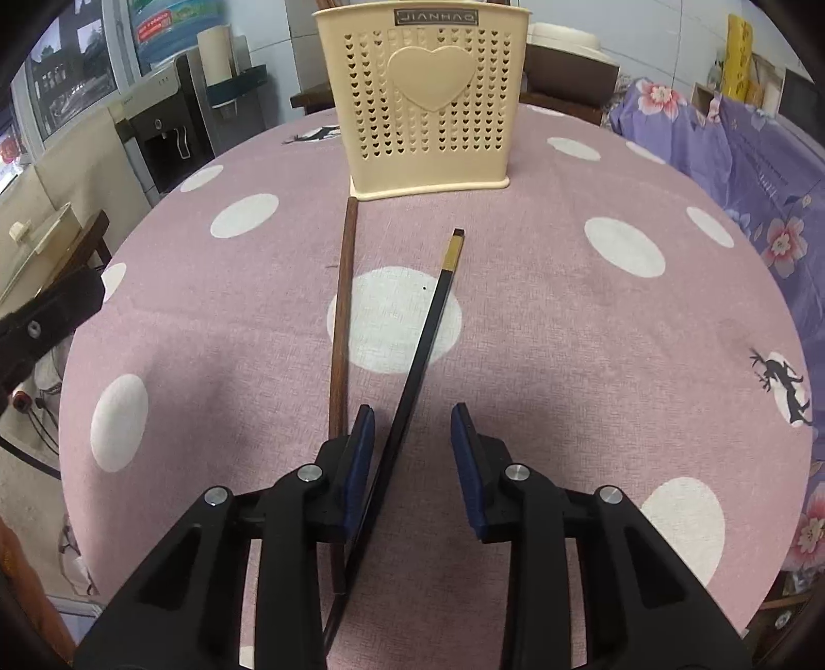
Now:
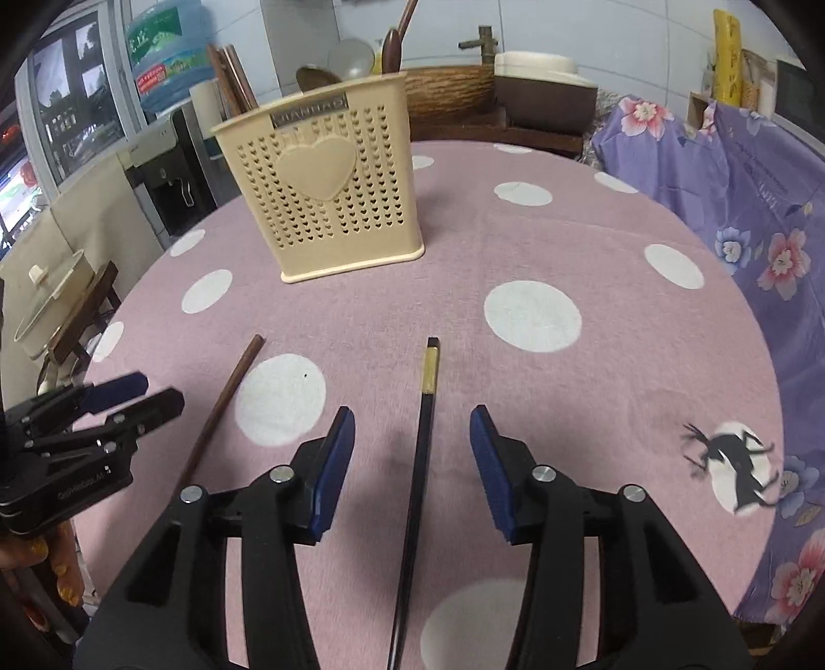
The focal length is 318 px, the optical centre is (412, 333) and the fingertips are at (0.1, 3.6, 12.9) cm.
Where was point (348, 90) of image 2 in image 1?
[481, 9]
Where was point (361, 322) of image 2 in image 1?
[473, 237]
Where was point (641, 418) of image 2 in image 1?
[724, 339]
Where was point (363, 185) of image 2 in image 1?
[472, 102]
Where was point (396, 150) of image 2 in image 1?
[512, 76]
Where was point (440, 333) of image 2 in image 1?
[558, 253]
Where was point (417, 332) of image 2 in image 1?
[536, 250]
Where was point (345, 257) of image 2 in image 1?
[433, 177]
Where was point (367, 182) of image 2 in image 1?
[476, 100]
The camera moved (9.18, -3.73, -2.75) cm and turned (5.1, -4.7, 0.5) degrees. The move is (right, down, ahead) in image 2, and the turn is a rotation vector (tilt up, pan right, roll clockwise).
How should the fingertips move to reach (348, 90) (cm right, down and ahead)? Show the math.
In image 1: (481, 9)
Lens distortion: too large to triangulate
Estimated depth ≈ 15.5 cm
Right of the camera ≈ -4.0 cm
Down from the camera ≈ -15.4 cm
Offset = (right, down, depth) − fingertips = (-4.0, -15.4, 15.5) − (0.1, 3.6, 12.9) = (-4.1, -19.0, 2.6) cm
Between the fingers? no
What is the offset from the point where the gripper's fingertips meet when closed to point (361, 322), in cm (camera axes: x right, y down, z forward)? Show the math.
In image 1: (473, 237)
Lens distortion: small
Corrected for the turn = (473, 237) rotated by (-5.1, 4.7, -0.5) degrees = (498, 265)
Disparity in x = 498 − 361 = 137 px
Pixels from centre = 498 − 412 = 86 px
Depth = (focal length × move right − pixels from centre × move ahead) ÷ disparity = (318 × 9.18 − 86 × (-2.75)) ÷ 137 = (2919.24 − (-236.5)) ÷ 137 = 3155.74 ÷ 137 = 23.0 cm
Right of the camera = (x − centre x) × depth ÷ focal length = (361 − 412) × 23.0 ÷ 318 = -3.7 cm
Down from the camera = (y − centre y) × depth ÷ focal length = (322 − 333) × 23.0 ÷ 318 = -0.8 cm
Offset = (right, down, depth) − fingertips = (-3.7, -0.8, 23.0) − (0.1, 3.6, 12.9) = (-3.8, -4.4, 10.1) cm
Between the fingers? no
